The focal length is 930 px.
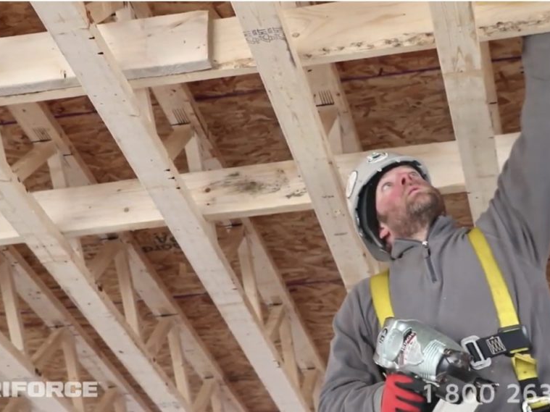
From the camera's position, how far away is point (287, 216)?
4387mm

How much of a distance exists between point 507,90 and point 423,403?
5.47 ft

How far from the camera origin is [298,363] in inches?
204

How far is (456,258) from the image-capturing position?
8.81 ft

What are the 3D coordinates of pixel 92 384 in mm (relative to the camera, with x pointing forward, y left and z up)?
(5430, 1060, -1035)

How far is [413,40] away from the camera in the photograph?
275 cm

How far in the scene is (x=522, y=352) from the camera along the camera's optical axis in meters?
2.50

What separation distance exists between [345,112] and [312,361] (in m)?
1.87

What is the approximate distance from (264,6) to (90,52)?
0.58 meters

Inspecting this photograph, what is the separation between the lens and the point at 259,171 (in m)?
3.54

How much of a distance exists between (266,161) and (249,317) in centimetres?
69

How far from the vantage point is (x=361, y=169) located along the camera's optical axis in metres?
2.99

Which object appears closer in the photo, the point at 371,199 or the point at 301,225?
the point at 371,199

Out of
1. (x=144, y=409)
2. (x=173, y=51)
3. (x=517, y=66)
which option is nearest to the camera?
(x=173, y=51)

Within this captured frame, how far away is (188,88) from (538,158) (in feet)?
5.47

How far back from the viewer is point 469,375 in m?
2.43

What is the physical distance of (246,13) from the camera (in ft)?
8.58

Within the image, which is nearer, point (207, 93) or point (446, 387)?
point (446, 387)

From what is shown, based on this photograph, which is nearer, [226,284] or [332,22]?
[332,22]

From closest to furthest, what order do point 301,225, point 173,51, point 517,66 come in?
1. point 173,51
2. point 517,66
3. point 301,225

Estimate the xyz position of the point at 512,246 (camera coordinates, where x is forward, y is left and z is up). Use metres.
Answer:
(2.68, -0.68, -0.12)

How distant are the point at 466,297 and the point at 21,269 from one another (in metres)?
2.70

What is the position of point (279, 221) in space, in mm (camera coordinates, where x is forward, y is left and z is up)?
(4426, -21, -72)
